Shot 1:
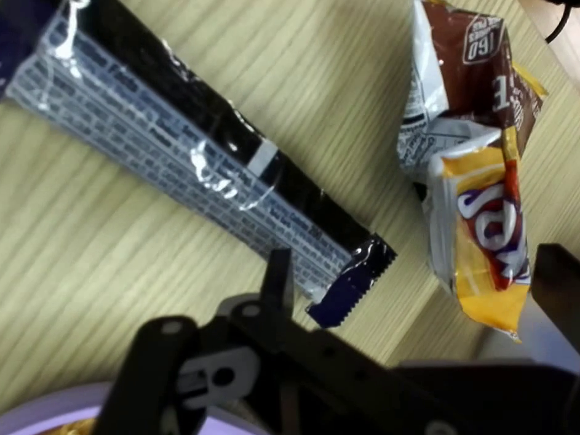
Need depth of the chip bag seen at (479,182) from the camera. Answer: Approx. 15.3 centimetres.
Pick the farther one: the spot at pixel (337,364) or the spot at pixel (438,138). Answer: The spot at pixel (438,138).
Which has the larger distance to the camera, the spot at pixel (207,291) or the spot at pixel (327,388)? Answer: The spot at pixel (207,291).
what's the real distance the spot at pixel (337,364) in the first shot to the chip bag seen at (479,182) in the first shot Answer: Approx. 9.5 centimetres.
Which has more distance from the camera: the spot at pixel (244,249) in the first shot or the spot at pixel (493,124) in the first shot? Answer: The spot at pixel (244,249) in the first shot.
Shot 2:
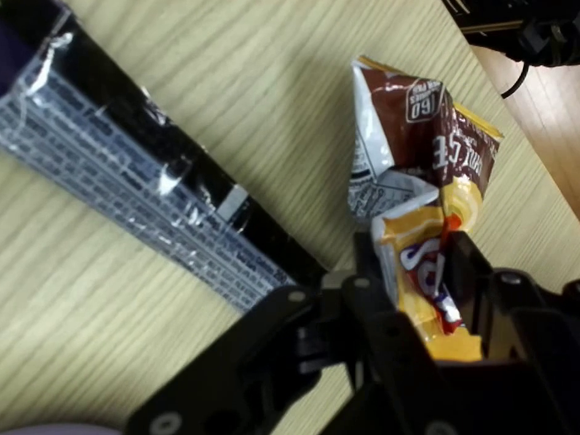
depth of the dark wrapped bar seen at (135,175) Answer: Approx. 14.4 centimetres.
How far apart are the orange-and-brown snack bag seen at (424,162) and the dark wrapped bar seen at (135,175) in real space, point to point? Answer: Approx. 9.8 centimetres.
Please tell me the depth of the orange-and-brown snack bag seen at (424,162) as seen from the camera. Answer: Approx. 16.0 centimetres.
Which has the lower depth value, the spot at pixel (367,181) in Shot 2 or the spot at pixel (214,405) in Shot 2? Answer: The spot at pixel (214,405) in Shot 2.
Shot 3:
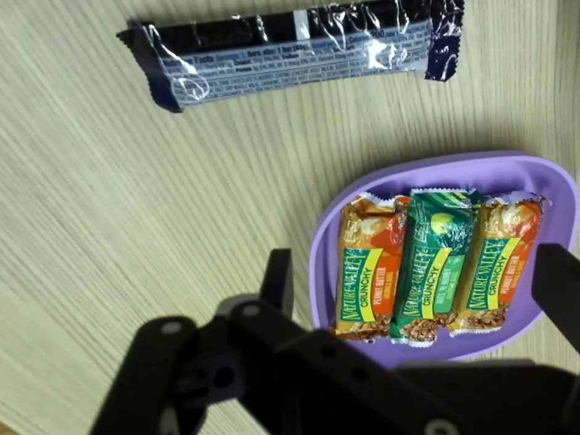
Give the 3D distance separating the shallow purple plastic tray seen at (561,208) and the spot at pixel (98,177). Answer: Approx. 28.9 centimetres.
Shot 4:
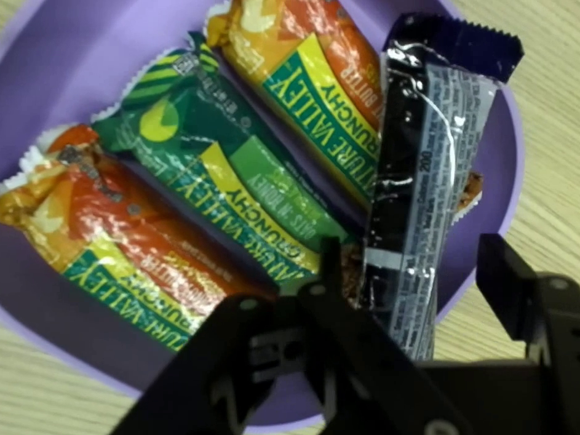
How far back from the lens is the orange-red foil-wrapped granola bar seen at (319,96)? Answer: Approx. 15.5 centimetres.
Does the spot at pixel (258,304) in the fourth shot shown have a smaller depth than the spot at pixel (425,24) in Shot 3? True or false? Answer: True.
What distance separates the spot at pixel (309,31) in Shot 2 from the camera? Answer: Approx. 17.0 centimetres.
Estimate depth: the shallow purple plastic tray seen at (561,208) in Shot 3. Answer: Approx. 28.4 centimetres.
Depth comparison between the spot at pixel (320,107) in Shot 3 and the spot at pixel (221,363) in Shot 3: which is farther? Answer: The spot at pixel (320,107) in Shot 3.
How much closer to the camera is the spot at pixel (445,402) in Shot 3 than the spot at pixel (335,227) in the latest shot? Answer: 8.4 centimetres.
